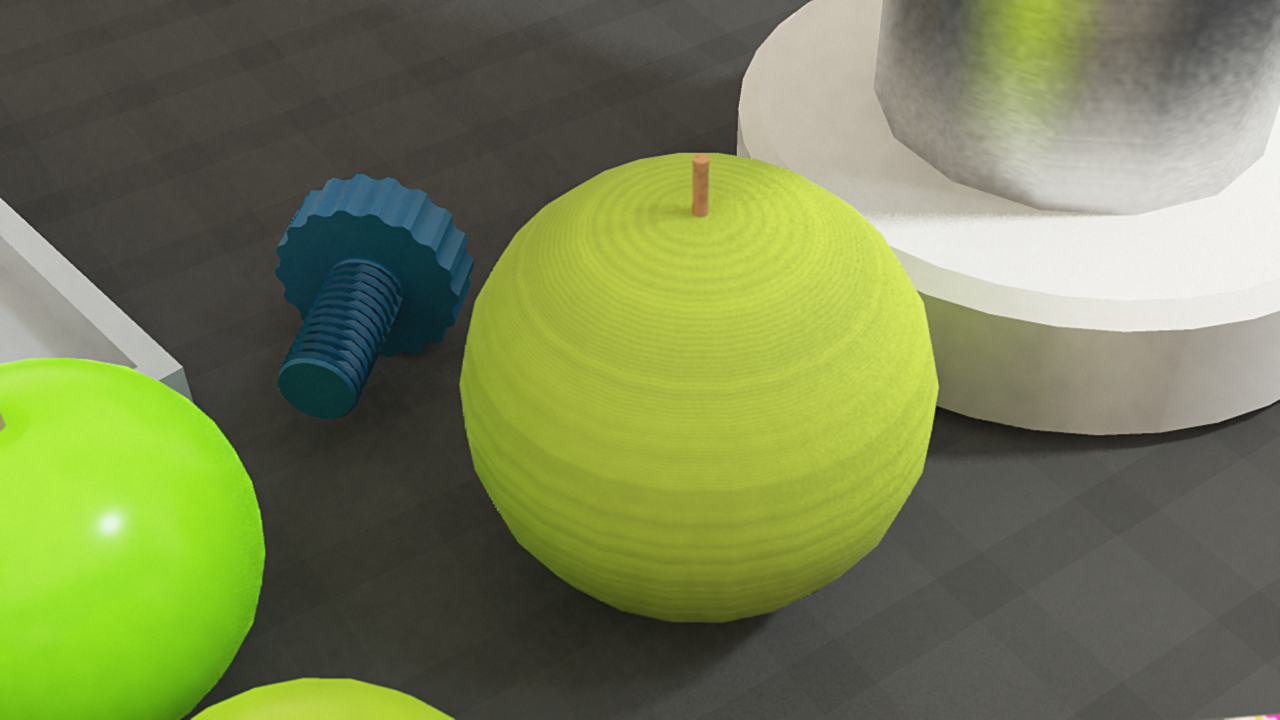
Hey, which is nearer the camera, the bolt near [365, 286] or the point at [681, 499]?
point at [681, 499]
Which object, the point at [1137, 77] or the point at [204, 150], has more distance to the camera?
point at [204, 150]
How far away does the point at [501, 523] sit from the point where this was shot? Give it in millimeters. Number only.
290
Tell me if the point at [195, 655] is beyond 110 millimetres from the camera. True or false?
true
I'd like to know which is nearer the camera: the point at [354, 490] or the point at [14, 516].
point at [14, 516]
